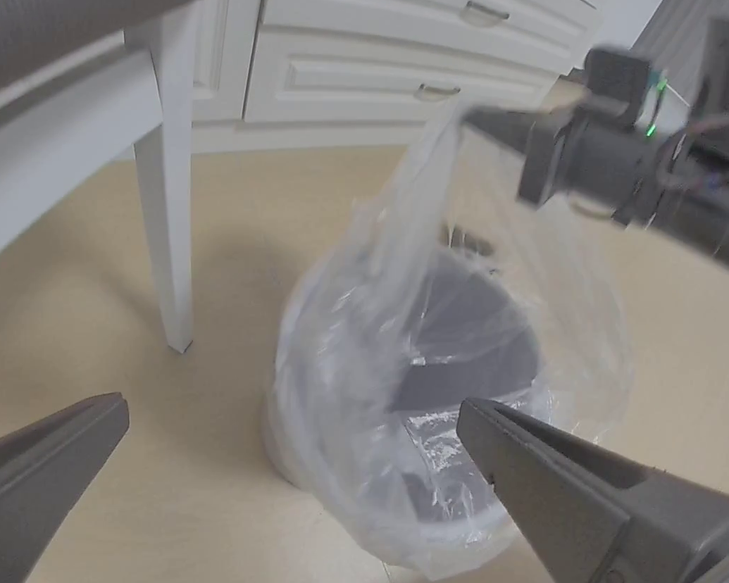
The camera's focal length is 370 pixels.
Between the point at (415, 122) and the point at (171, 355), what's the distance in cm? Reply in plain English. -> Roughly 67.2 centimetres in a straight line.
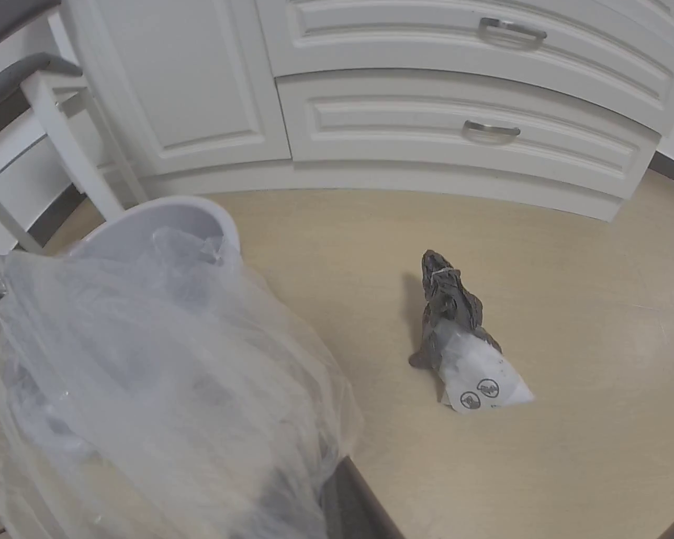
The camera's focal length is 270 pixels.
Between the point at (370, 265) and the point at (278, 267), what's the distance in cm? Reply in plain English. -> Roughly 16.6 centimetres in a straight line.
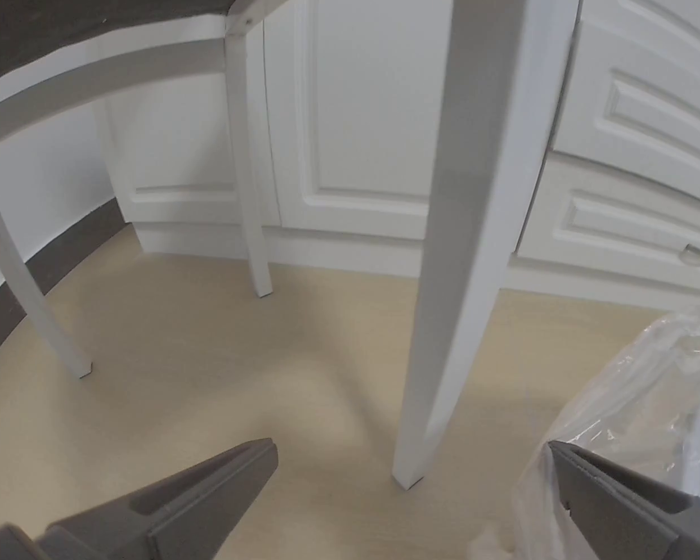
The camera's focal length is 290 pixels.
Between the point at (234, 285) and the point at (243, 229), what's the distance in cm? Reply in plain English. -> Roughly 14.2 centimetres in a straight line.
